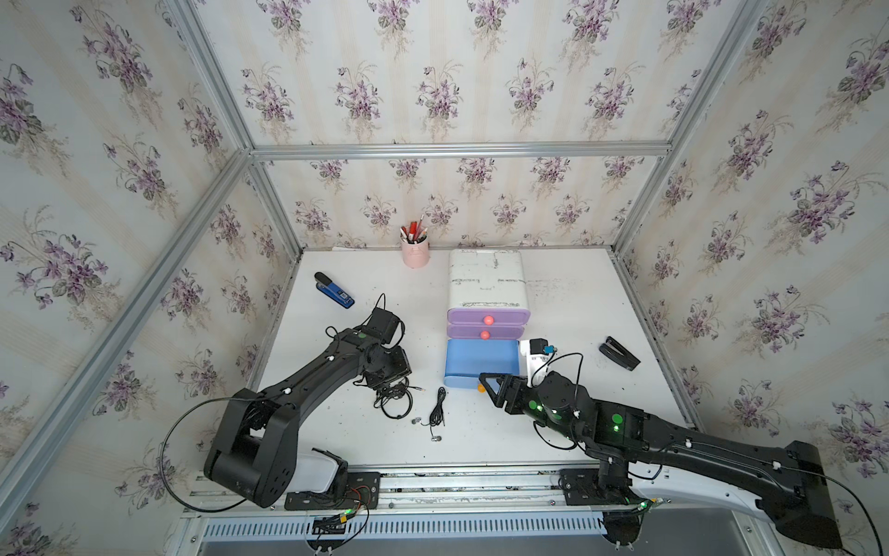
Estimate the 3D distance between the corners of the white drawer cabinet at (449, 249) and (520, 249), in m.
0.19
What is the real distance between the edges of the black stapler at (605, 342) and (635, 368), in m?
0.10
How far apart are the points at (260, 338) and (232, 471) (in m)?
0.70
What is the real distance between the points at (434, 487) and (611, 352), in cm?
58.5
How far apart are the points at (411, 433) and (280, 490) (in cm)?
42.0
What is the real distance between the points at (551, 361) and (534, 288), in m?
0.52
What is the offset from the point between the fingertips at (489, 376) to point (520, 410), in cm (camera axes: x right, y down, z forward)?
4.8, 3.9, -8.3
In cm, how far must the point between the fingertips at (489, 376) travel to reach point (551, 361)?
14.7
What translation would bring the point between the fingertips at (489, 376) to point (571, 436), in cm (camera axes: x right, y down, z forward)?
11.5, 5.3, -15.9
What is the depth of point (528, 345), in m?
0.66
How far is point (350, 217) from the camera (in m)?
1.17
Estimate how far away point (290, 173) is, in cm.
102.9
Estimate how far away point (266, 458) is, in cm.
41.6
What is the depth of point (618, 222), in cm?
119.7
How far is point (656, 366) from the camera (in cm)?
95.4
